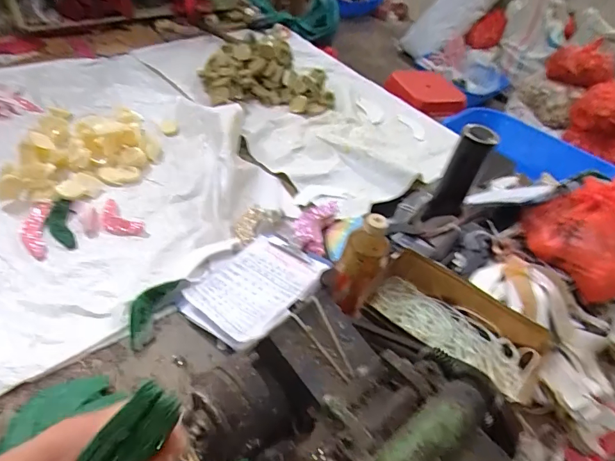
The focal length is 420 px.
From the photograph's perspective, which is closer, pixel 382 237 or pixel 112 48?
pixel 382 237

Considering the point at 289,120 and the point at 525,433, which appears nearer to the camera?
the point at 525,433

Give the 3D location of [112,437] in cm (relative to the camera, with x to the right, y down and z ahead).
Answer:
(-9.6, 10.2, 20.2)

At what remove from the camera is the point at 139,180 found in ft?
2.773

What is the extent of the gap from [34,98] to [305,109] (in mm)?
664

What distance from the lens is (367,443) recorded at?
0.312 metres

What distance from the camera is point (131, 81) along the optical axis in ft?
3.607

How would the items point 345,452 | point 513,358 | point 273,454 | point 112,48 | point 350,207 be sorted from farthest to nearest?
point 112,48, point 350,207, point 513,358, point 273,454, point 345,452

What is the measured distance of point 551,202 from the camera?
0.771 metres

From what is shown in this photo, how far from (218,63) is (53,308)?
2.839ft

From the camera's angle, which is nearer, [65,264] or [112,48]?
[65,264]

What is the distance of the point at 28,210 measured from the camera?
2.390 ft

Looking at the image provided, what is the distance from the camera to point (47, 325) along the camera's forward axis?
0.586m

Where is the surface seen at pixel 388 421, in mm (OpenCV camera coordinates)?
(65, 154, 335)

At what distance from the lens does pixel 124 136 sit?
85.7cm

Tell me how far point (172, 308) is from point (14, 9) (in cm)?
107.7

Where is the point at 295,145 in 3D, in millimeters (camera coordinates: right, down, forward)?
(-30, -209, 1020)

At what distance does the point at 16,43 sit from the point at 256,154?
83.4 cm

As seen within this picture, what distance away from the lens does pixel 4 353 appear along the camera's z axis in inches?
21.12

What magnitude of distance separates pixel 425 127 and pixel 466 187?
37.1 cm

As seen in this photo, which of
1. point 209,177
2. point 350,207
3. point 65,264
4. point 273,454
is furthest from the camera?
point 350,207

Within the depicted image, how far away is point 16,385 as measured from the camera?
1.704 feet

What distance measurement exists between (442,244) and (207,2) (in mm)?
1115
